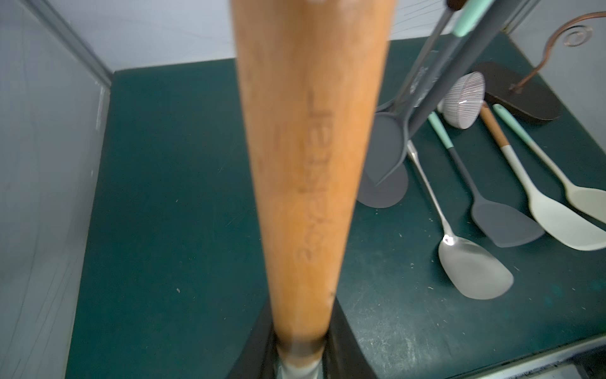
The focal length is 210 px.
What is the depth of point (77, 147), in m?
0.448
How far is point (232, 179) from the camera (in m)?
0.440
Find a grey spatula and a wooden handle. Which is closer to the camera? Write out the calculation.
Grey spatula: at (506, 225), depth ~ 38.5 cm
Wooden handle: at (487, 115), depth ~ 49.6 cm
Compare the depths: 38.5 < 49.6
Answer: grey spatula
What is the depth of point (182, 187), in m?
0.431
